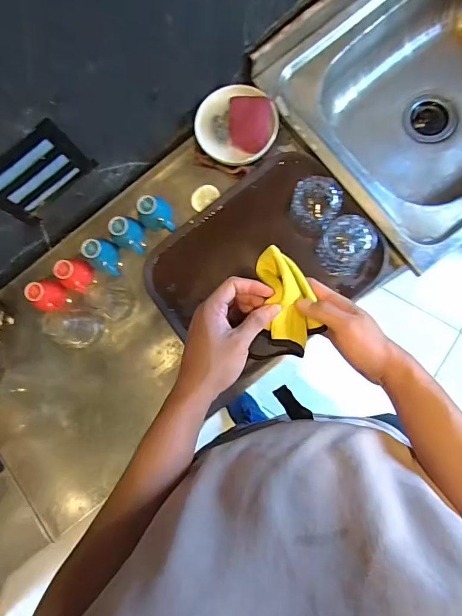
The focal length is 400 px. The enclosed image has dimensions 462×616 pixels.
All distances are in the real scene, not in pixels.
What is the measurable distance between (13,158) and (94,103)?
0.145m

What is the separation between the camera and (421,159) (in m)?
0.884

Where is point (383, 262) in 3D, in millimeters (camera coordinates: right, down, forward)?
(272, -81, 720)

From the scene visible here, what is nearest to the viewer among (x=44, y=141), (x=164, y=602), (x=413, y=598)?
(x=413, y=598)

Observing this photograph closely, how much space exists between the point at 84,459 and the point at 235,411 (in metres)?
0.656

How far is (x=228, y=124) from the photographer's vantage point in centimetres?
74.3

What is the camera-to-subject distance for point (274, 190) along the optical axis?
0.794 meters

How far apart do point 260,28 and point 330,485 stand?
724 millimetres

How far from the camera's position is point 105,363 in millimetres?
807

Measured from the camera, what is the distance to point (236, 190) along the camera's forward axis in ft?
2.574

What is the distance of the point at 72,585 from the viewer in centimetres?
34.7

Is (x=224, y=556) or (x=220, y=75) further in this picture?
(x=220, y=75)

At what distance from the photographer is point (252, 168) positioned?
0.775 metres

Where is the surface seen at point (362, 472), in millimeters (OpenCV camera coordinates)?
(101, 127, 313)

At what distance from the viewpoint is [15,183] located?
24.42 inches

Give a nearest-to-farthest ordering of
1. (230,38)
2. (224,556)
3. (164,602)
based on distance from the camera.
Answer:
(164,602) < (224,556) < (230,38)

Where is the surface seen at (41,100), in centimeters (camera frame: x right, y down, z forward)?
(-25.3, -27.7, 54.1)

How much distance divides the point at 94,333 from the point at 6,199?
0.266 m

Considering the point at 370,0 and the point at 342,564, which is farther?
the point at 370,0

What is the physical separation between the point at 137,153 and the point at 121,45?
19.6 centimetres

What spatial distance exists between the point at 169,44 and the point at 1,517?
2.839ft

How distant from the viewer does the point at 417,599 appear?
0.655 ft
